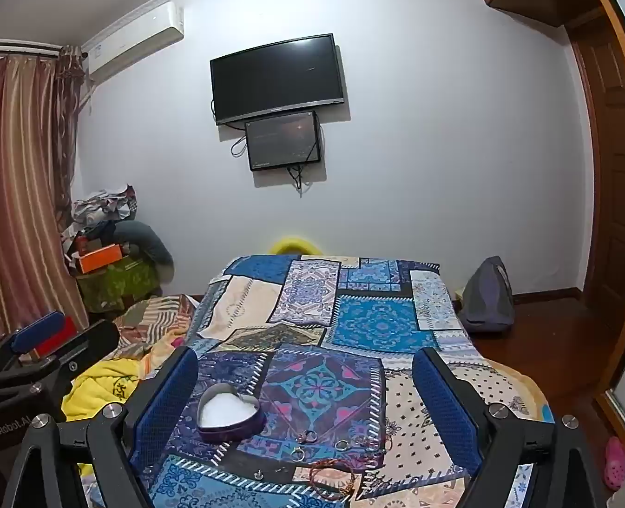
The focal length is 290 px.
Please tell me the depth of the point at (x=294, y=79) as seen from the camera. Use cm. Digits only.
135
Distance from camera to the point at (x=194, y=248) minus distance to the point at (x=458, y=352): what is it? Use cm. Digits only.
125
Depth order question: does the point at (x=272, y=339) come after the point at (x=335, y=141) going away from the camera?
No.
